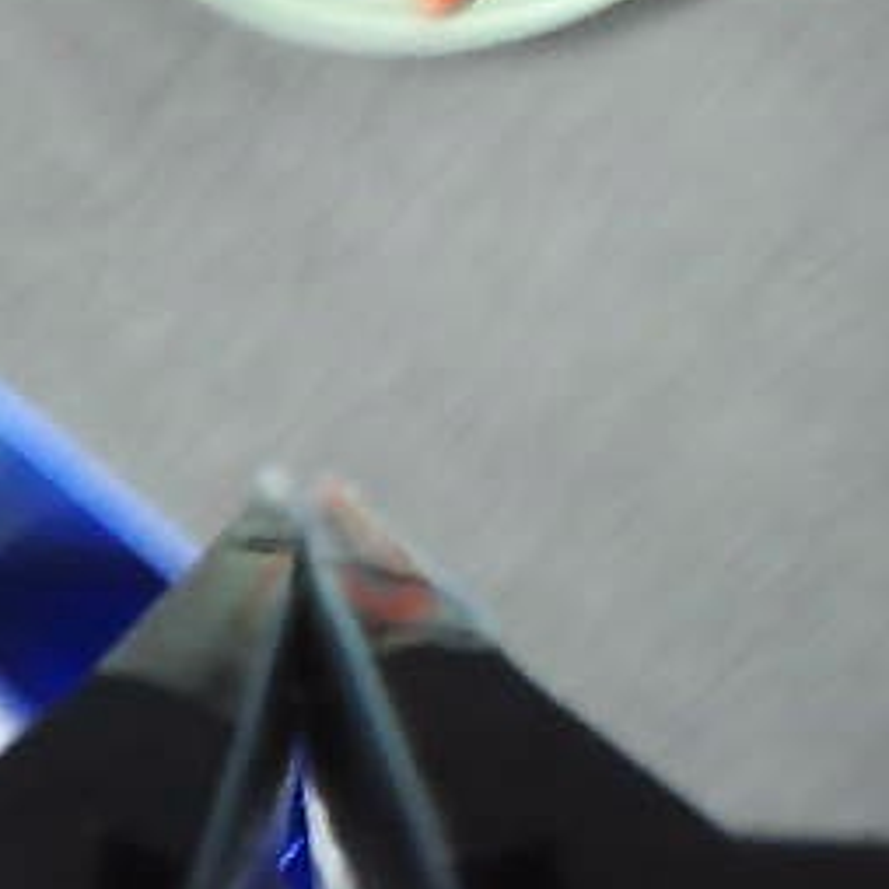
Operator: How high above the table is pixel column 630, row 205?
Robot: 0.000m
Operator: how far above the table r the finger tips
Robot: 0.228m
